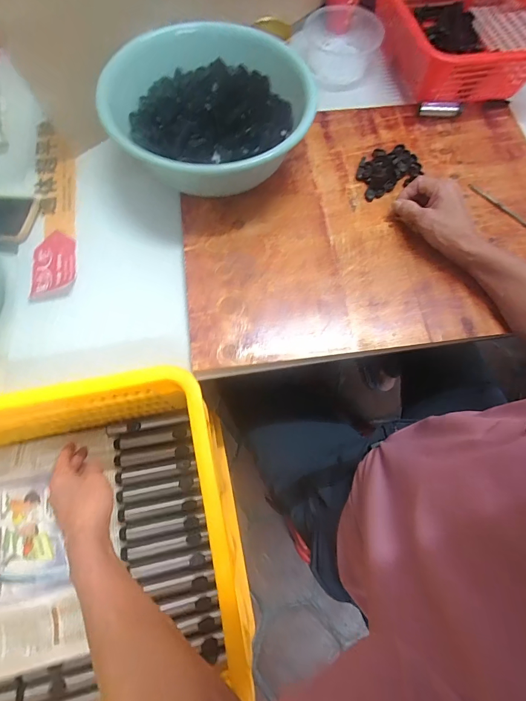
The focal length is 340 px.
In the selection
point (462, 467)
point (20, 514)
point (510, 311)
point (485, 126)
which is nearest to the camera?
point (462, 467)

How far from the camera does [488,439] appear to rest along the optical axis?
286 millimetres

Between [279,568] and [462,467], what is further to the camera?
[279,568]

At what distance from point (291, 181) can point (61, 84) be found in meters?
0.356

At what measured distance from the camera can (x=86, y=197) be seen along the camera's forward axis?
0.519 metres

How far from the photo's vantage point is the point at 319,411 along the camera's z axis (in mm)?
1115

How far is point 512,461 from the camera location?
243 mm

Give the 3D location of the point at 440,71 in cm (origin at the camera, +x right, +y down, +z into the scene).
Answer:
(29.8, -47.0, 57.0)

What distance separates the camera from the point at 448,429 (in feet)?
1.201

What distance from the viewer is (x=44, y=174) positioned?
1.848 feet

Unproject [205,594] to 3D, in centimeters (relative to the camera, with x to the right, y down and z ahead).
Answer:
(-8.3, 35.3, 48.9)

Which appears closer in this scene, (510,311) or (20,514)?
(510,311)

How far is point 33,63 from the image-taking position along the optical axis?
45.3 cm

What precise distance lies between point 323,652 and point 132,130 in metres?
1.258

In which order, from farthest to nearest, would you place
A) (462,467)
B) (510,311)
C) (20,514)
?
(20,514) → (510,311) → (462,467)

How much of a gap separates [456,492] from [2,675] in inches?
25.11

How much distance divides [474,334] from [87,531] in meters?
0.543

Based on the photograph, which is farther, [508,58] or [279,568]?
[279,568]

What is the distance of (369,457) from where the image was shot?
463mm

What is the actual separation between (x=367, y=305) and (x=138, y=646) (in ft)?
1.468

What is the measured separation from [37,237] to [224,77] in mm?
400

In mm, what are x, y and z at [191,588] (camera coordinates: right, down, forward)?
(-104, 345, 492)

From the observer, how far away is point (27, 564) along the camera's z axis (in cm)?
49.7
